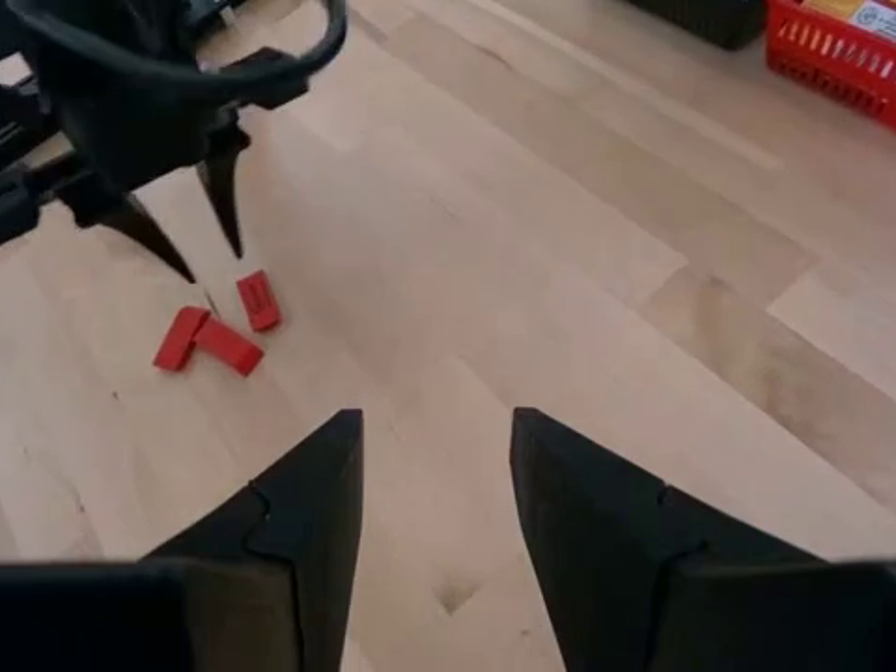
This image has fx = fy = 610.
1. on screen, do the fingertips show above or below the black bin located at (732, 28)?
below
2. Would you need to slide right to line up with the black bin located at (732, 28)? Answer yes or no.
yes
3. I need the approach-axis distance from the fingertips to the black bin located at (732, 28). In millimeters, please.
356 mm
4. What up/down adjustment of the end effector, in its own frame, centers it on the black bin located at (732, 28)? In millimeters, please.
up 104 mm
